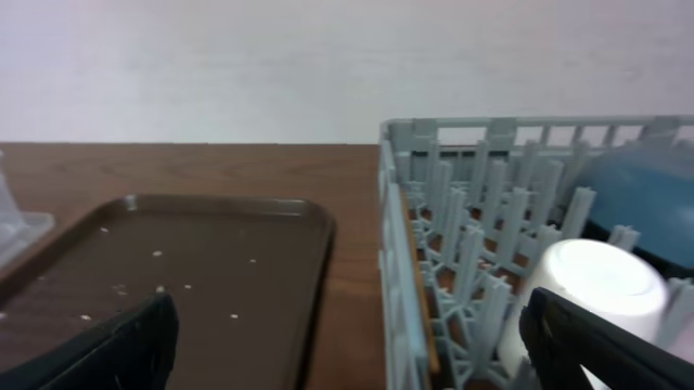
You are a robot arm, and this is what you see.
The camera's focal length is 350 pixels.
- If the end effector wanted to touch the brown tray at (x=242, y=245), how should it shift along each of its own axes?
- Left: 0.11 meters, down: 0.14 meters, forward: 0.25 meters.
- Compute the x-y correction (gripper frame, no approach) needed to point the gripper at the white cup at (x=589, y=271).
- Right: 0.13 meters, down: 0.05 meters.
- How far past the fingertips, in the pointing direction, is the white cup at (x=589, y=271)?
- 0.08 meters.
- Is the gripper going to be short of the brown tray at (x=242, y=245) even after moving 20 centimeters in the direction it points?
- Yes.
